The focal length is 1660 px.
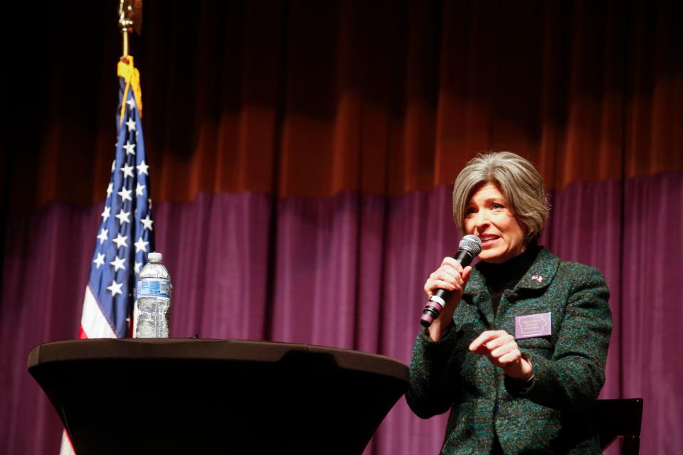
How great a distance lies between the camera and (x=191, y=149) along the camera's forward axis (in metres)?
8.53

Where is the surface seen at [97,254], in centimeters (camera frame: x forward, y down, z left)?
(655, 11, 97)

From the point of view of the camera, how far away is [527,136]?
23.4 feet

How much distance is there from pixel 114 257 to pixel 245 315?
135 centimetres

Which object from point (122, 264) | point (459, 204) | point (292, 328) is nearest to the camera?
point (459, 204)

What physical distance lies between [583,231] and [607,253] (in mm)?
198

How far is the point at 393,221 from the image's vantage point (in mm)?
7547

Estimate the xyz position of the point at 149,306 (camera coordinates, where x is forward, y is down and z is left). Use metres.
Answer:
(4.46, 0.21, 0.52)

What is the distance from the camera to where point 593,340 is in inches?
148

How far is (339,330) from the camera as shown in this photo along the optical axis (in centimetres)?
735

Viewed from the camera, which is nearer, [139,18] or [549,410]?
[549,410]

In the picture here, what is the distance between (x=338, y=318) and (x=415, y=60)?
1.24m

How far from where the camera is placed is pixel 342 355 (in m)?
2.53

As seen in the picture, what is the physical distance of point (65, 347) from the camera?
97.7 inches

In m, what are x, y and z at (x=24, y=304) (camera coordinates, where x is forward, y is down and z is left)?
(8.84, 0.41, 1.69)

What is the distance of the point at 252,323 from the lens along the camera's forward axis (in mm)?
7707

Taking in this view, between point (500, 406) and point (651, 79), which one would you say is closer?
point (500, 406)

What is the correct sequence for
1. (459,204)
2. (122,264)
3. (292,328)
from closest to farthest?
1. (459,204)
2. (122,264)
3. (292,328)

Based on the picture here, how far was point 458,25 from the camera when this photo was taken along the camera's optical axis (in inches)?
291

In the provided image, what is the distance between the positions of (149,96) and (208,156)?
56 cm

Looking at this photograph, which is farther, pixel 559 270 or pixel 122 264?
pixel 122 264

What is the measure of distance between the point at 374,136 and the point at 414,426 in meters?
1.44

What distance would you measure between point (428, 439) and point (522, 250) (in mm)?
2703
